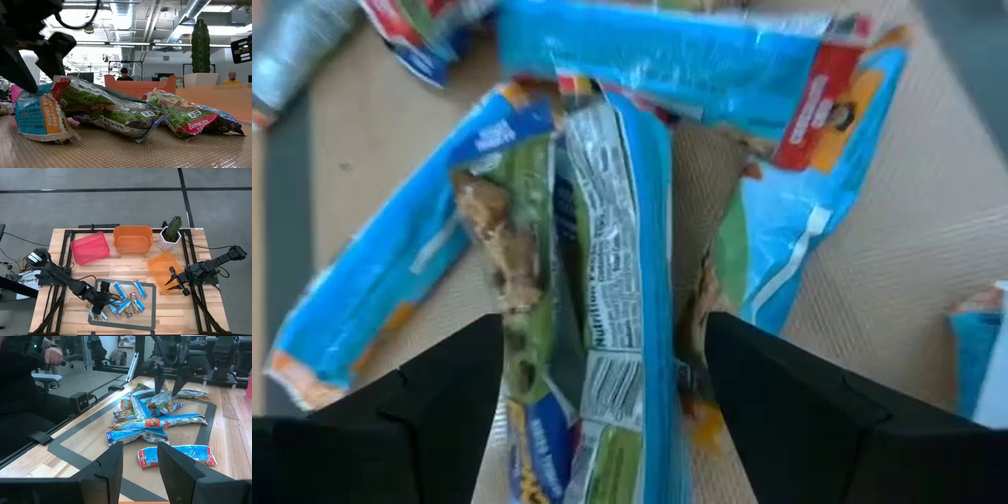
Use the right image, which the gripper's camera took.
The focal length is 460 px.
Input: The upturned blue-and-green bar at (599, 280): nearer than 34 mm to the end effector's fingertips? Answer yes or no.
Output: Yes
